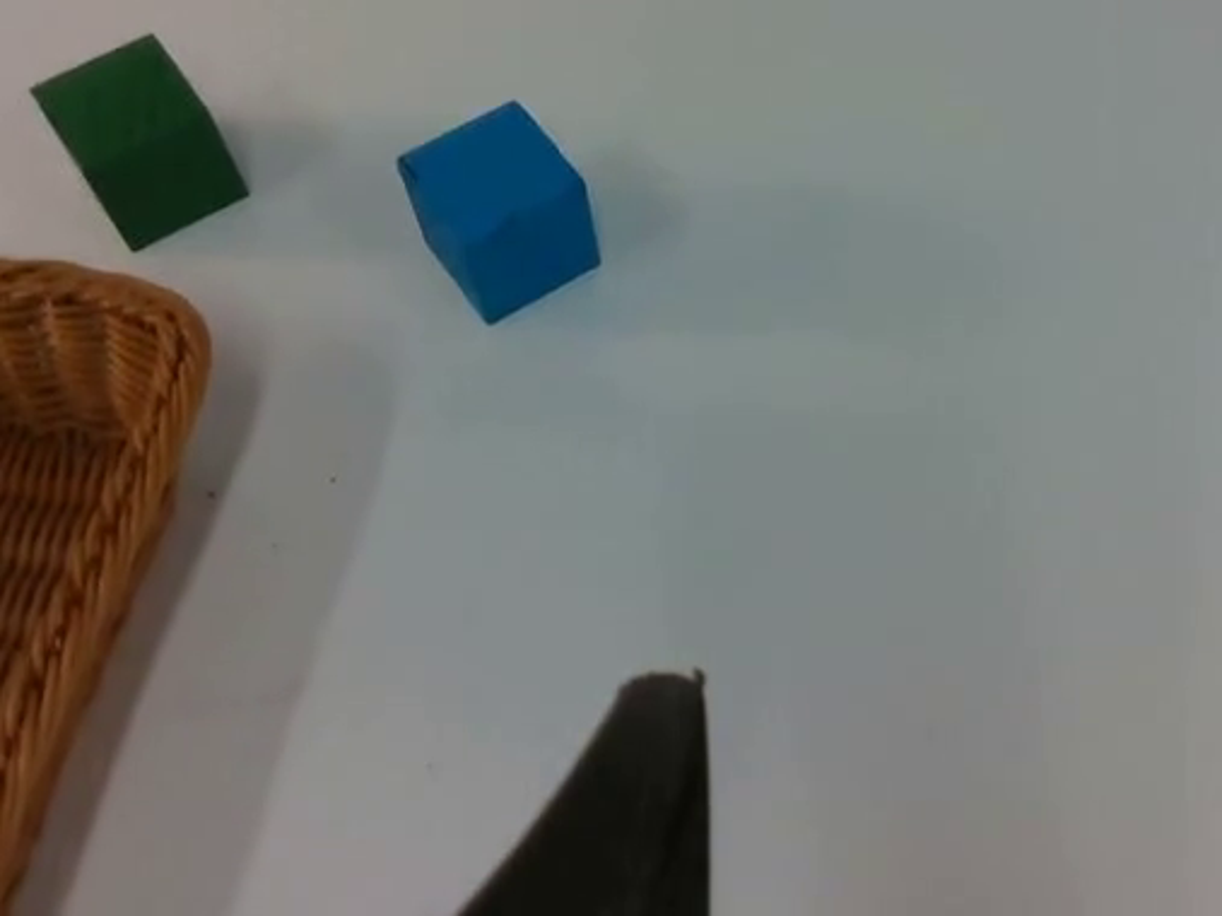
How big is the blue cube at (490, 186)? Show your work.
Actual size ≈ 6.6 cm
Endpoints: (459, 129), (548, 291)
Size in the image = √((548 - 459)² + (291 - 129)²) = 185 px
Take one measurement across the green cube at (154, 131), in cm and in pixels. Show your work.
Actual size ≈ 4.7 cm
Endpoints: (83, 175), (201, 104)
Size in the image = √((201 - 83)² + (175 - 104)²) = 138 px
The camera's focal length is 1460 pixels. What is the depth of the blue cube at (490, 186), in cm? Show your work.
Depth = focal length × actual size / size in the image = 1460 × 6.6 / 185 = 52.1 cm
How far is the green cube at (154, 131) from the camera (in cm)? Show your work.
Depth = focal length × actual size / size in the image = 1460 × 4.7 / 138 = 49.7 cm
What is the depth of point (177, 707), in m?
0.463
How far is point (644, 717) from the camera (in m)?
0.106
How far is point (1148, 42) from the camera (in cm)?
61.9
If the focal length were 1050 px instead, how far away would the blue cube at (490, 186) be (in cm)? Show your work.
Depth = focal length × actual size / size in the image = 1050 × 6.6 / 185 = 37.5 cm
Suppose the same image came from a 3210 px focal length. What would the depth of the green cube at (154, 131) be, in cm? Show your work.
Depth = focal length × actual size / size in the image = 3210 × 4.7 / 138 = 109.3 cm
